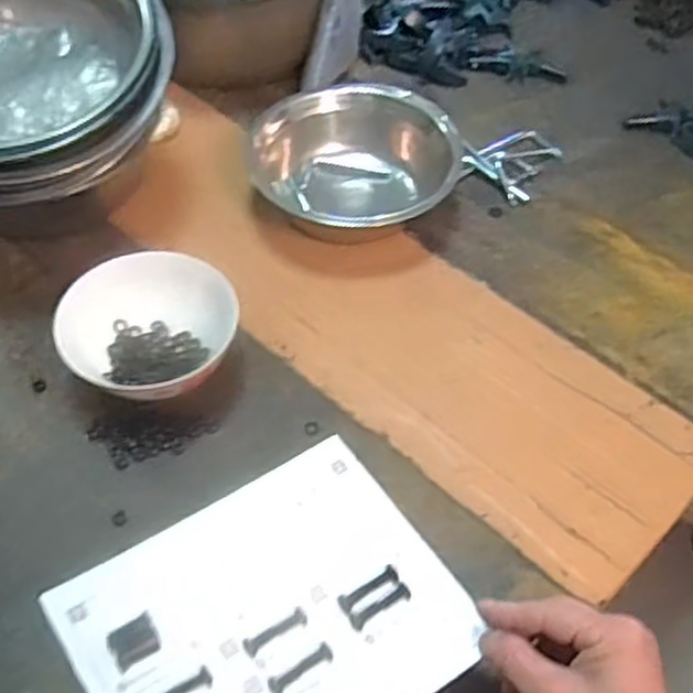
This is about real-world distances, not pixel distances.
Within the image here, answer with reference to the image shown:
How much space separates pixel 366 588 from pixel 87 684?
6.53 inches

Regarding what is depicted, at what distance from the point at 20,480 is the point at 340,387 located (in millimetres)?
251

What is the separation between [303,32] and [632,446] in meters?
0.508

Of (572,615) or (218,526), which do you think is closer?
(572,615)

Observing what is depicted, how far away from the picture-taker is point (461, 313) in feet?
2.121

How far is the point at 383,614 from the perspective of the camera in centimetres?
43.1

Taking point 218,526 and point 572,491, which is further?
point 572,491

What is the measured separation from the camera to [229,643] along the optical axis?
16.43 inches

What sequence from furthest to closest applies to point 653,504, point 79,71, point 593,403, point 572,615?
point 79,71 > point 593,403 > point 653,504 > point 572,615

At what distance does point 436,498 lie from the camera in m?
0.546

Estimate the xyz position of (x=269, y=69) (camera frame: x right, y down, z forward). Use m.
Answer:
(-0.079, -0.267, 0.814)

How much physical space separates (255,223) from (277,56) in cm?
20.3

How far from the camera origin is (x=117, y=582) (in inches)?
17.24

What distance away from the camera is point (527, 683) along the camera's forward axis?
382 mm

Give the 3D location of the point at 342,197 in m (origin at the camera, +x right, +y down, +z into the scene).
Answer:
(-0.006, -0.131, 0.740)

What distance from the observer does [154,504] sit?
538 mm

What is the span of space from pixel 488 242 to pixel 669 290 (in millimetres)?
157

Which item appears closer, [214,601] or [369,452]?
[214,601]

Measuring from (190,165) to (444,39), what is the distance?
0.960 feet

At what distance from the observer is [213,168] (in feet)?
2.425

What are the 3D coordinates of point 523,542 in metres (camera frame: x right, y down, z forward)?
(0.122, 0.138, 0.525)

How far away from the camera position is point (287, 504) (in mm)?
474

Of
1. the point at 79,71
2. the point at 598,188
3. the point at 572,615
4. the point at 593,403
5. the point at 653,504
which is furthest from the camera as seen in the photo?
the point at 598,188
